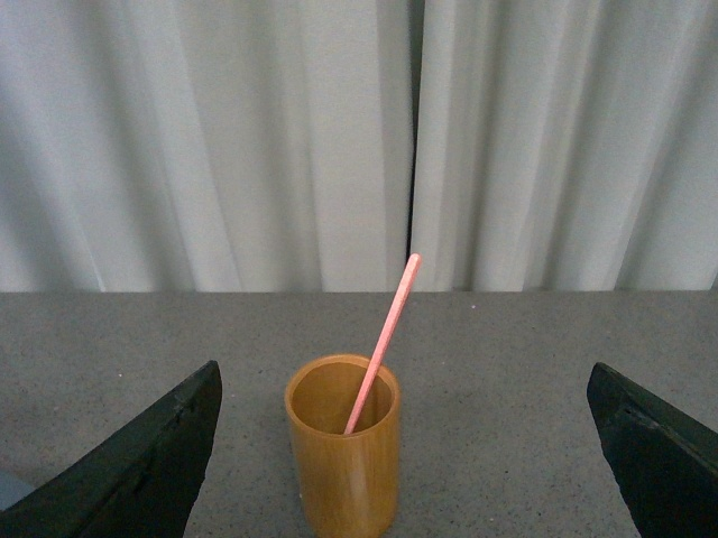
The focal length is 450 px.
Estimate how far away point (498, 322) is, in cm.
60.0
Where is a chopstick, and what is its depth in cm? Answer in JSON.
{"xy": [385, 342], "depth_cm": 32.2}
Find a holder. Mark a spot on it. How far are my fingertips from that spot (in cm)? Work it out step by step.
Where the fingertips would meet: pixel (394, 375), depth ≈ 10.0 cm
Holder: pixel (343, 448), depth ≈ 28.2 cm
Ahead = object depth - fingertip depth = 28.2 - 10.0 = 18.2 cm
Right of the fingertips ≈ -1.8 cm
Down from the fingertips ≈ 8.8 cm
Total distance = √(ahead² + right² + down²) = √(18.2² + (-1.8)² + 8.8²) = 20.3 cm
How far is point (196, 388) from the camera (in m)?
0.087
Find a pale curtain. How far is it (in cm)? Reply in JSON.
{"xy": [224, 135], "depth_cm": 54.5}
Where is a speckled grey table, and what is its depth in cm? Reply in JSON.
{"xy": [505, 359], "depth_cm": 53.2}
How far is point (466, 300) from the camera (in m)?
0.645
